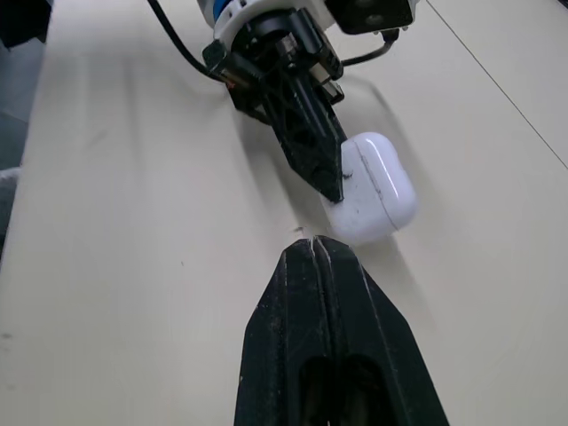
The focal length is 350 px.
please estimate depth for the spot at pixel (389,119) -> The camera's distance to the spot at pixel (389,119) comes out to 27.0 centimetres.
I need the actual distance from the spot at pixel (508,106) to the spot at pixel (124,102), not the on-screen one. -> The actual distance between the spot at pixel (508,106) and the spot at pixel (124,102) is close to 31.4 centimetres.
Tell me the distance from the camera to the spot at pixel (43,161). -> The spot at pixel (43,161) is at a depth of 21.0 centimetres.
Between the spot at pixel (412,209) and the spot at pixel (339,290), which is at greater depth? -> Depth comparison of the spot at pixel (412,209) and the spot at pixel (339,290): the farther is the spot at pixel (412,209).
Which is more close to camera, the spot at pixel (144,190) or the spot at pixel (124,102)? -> Of the spot at pixel (144,190) and the spot at pixel (124,102), the shallower in depth is the spot at pixel (144,190).
